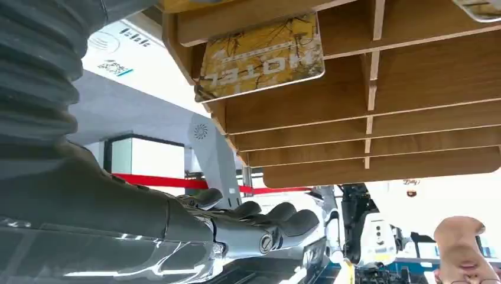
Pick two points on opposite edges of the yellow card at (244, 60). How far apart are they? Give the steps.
Physical size: about 5.5 cm
Endpoints: (199, 71), (321, 43)
Size in the image = sqrt((321 - 199)^2 + (71 - 43)^2) = 125 px
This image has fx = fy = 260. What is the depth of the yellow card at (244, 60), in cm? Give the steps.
Distance from the camera = focal length * physical size / size in the image = 260 * 5.5 / 125 = 11.4 cm
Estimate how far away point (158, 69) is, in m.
0.23
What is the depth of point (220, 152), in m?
1.45
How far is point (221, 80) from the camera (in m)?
0.11
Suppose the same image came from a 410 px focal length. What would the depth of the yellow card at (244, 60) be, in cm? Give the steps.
Distance from the camera = focal length * physical size / size in the image = 410 * 5.5 / 125 = 18.0 cm
